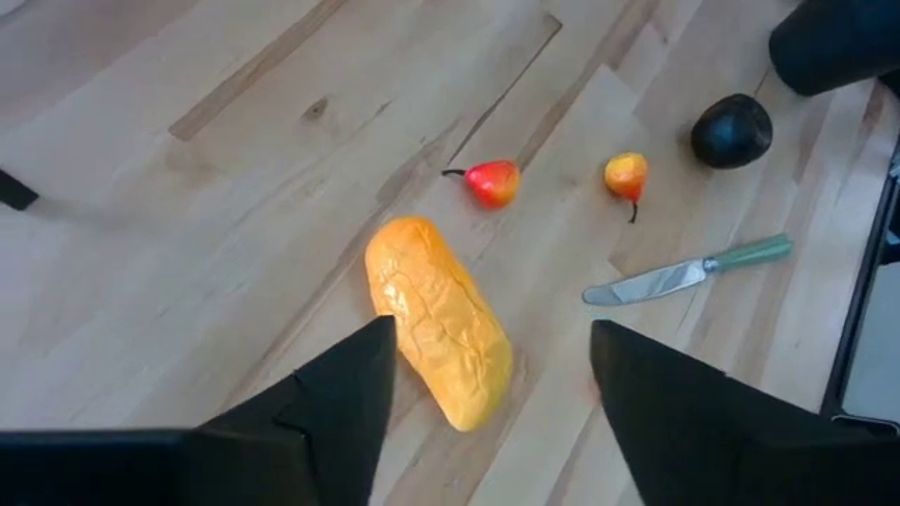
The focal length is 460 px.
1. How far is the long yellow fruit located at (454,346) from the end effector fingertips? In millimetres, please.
122 millimetres
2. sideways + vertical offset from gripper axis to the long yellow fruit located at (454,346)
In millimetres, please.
left by 10 millimetres, then down by 65 millimetres
